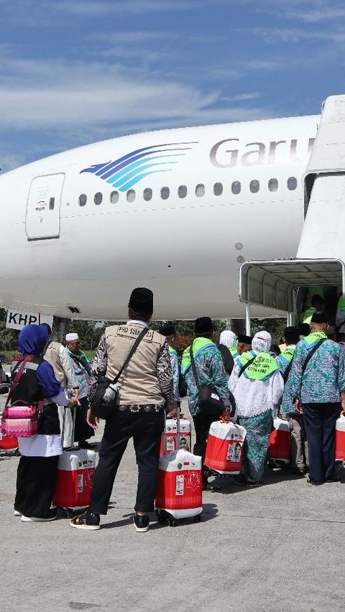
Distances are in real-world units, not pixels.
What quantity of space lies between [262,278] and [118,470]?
17.2 feet

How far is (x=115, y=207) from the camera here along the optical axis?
16797 mm

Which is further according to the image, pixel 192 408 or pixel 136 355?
pixel 192 408

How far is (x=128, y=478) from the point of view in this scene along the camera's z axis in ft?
29.9

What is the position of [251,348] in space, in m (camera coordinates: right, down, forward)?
(0.91, 0.48, 9.57)

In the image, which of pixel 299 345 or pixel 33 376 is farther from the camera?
pixel 299 345

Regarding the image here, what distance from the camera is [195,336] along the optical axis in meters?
8.87

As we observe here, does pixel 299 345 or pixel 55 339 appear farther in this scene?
pixel 55 339

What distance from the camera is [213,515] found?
7.30 metres

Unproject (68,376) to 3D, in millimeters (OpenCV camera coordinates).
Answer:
(-1328, 905, 10625)

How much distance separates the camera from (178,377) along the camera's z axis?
10.9 metres

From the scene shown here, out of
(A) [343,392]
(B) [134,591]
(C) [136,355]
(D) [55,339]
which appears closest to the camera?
(B) [134,591]

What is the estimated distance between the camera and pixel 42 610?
4723mm

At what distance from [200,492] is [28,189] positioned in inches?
477

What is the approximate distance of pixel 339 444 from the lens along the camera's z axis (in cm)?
885

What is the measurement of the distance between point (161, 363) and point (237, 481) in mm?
2545

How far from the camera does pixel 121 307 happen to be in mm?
18406

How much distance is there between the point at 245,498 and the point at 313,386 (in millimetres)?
1434

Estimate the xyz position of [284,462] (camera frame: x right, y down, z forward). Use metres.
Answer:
(1.29, 1.80, 9.50)

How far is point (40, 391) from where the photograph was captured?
7.13 meters

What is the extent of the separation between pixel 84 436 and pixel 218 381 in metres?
3.75

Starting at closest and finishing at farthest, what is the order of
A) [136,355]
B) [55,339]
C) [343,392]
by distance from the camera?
1. [136,355]
2. [343,392]
3. [55,339]

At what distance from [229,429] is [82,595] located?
3497 mm
